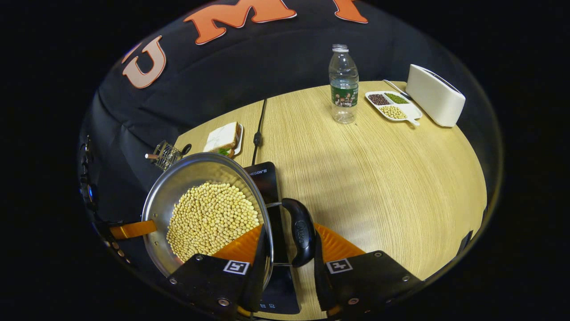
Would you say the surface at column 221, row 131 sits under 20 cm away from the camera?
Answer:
no
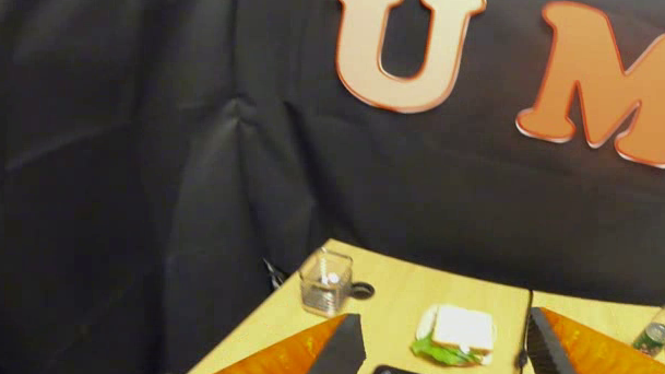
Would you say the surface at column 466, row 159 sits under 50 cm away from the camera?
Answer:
no
